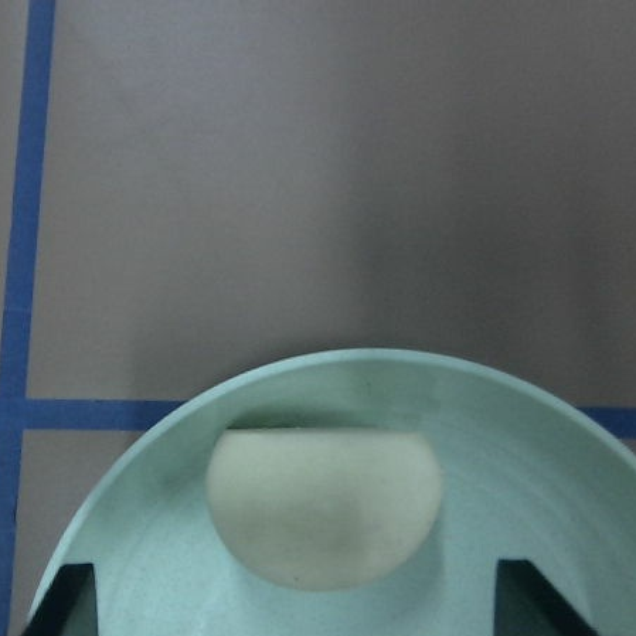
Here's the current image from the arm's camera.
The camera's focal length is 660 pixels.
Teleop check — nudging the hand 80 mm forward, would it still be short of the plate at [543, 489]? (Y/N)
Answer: N
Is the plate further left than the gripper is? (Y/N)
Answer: N
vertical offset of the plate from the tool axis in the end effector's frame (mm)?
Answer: A correction of 9 mm up.
